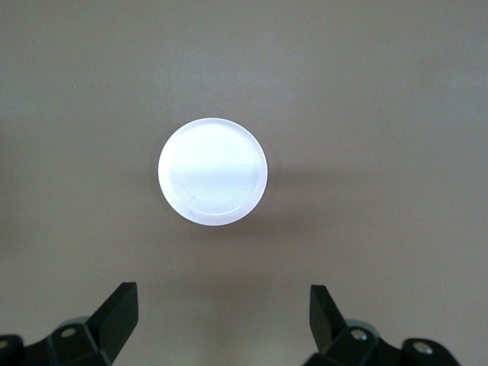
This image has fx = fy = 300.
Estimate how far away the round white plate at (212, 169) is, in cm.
51.6
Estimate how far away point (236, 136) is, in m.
0.501
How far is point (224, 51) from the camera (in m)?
0.480
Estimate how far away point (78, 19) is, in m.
0.464
